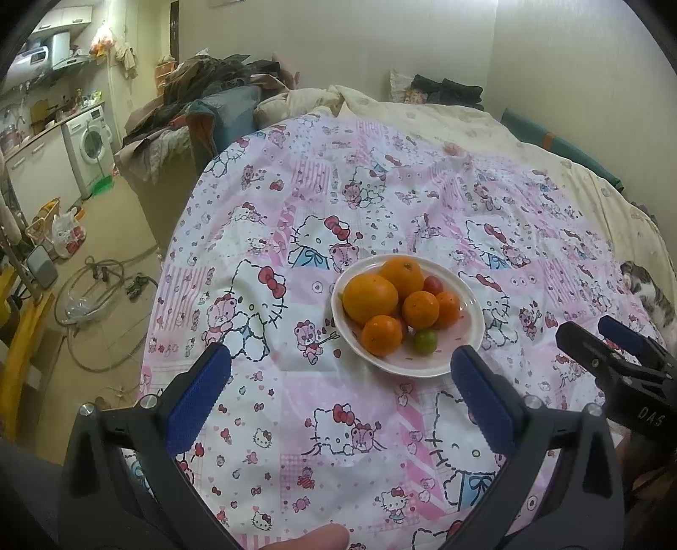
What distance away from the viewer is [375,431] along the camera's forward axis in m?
0.220

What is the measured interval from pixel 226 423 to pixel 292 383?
79 mm

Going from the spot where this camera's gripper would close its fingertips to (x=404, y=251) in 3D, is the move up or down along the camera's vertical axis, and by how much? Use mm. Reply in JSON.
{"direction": "up", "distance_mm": 66}

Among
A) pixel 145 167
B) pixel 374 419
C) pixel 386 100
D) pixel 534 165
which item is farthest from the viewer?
pixel 386 100

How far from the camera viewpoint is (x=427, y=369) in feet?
0.829

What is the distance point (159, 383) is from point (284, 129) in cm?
58.2

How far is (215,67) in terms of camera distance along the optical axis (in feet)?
1.937

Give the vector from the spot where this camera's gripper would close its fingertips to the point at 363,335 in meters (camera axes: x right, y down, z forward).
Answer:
(0.025, 0.032, 0.136)

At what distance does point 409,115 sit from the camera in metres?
1.105

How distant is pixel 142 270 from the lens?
0.955m

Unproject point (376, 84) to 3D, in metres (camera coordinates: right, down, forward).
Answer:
(0.226, -1.173, 1.319)

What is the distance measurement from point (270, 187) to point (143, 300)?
32.67 inches

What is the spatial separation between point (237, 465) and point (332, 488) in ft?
0.283

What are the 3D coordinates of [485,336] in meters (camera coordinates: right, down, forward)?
(0.191, 0.085, 0.297)

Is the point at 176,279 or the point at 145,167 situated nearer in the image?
the point at 176,279

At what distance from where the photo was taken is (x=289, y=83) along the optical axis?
105.8 cm

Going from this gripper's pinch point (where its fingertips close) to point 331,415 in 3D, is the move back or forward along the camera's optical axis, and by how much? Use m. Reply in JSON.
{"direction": "forward", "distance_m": 0.091}

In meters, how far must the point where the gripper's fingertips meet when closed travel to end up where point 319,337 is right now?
0.158

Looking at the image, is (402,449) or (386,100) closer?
(402,449)

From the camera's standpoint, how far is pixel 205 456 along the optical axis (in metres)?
0.166

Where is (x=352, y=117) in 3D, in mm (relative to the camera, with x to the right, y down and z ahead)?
(42, -516, 767)

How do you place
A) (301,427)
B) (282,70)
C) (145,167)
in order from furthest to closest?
(282,70) → (145,167) → (301,427)

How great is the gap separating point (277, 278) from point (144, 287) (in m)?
0.950

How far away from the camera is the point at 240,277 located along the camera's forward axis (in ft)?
1.016

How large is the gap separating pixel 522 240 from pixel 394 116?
29.05 inches

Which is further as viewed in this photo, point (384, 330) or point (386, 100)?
point (386, 100)

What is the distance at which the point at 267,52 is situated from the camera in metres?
1.018
